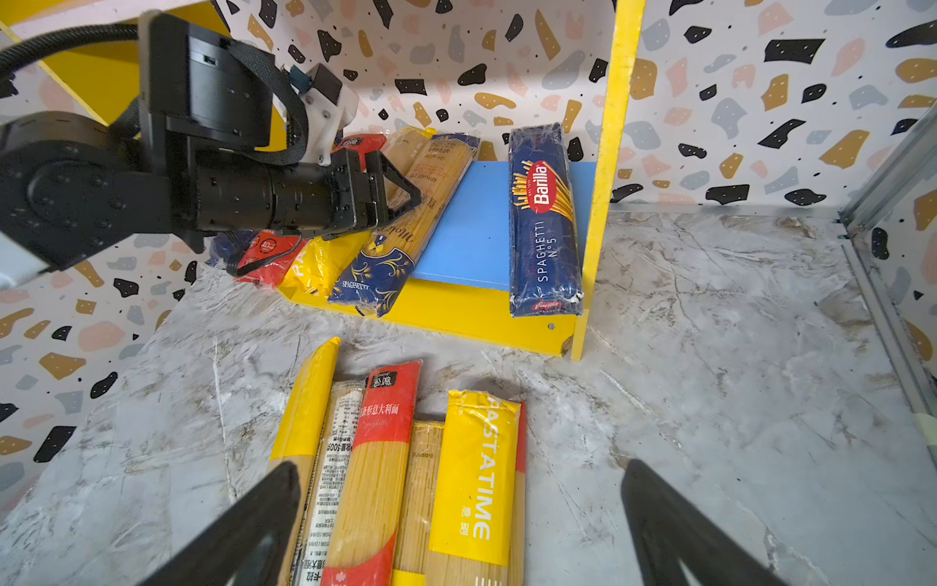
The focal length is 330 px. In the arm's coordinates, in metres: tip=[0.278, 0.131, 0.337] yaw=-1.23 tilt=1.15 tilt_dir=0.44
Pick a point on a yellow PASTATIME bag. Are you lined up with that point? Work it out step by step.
Yellow PASTATIME bag: at (476, 471)
Spot straight below the gripper: (524, 541)
Offset right in the picture ≈ -0.039 m
Offset up in the picture ≈ 0.054 m
Picture right, in the arm's axes = (cos(yaw), sin(yaw)) = (cos(-1.23), sin(-1.23)) = (0.334, -0.942)
Picture up, in the arm's axes = (-sin(yaw), cos(yaw)) = (0.942, 0.334)
Move = offset right × picture right + offset up × picture up = -0.039 × (0.334, -0.942) + 0.054 × (0.942, 0.334) = (0.038, 0.055) m
New position = tip + move = (0.278, 0.131) + (0.038, 0.055) = (0.316, 0.186) m
Length of the move = √(0.038² + 0.055²) = 0.067 m
Lined up (within 0.02 m)? 0.067 ≥ 0.02, so no
